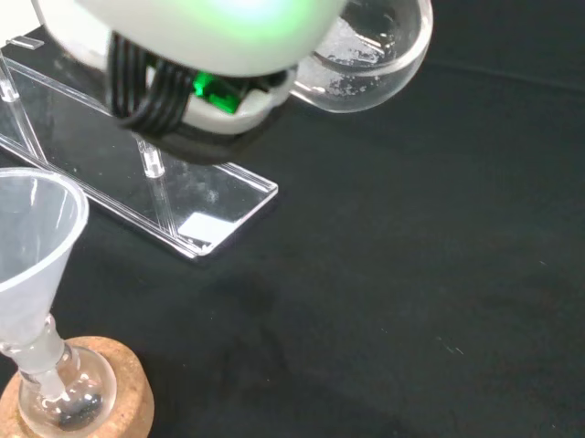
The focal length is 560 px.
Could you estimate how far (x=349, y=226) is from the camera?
0.430 m

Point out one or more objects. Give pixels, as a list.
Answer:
- weighing funnel [366, 50]

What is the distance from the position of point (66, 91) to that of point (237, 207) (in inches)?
10.24

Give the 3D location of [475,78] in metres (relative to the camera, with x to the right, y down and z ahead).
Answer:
(0.186, -0.146, 0.579)

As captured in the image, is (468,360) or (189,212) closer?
(468,360)

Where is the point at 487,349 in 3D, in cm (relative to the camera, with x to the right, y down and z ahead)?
(12.0, 8.1, 35.0)

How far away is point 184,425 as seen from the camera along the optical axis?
1.048 ft

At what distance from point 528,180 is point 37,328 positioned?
0.383 metres

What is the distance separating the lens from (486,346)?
352 mm

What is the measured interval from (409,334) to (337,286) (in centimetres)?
6.0

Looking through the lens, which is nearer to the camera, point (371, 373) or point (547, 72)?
point (371, 373)

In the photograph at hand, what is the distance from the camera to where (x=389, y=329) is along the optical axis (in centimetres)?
36.2

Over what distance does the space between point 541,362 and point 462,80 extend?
33.1cm

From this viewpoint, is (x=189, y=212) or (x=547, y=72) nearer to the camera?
(x=189, y=212)

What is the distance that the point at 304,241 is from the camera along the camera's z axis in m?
0.420

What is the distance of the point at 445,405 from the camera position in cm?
32.4

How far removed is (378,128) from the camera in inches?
20.57

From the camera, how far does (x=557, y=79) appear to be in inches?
22.58
